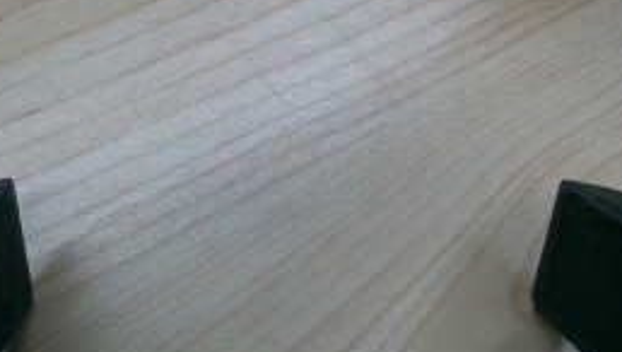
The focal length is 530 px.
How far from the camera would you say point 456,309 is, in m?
0.099 m

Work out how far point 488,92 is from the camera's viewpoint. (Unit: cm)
12.2 cm

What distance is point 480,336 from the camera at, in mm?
98 mm

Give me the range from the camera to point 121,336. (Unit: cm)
8.8 cm

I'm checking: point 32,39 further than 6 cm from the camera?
yes

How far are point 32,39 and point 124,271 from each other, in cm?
5.9 cm

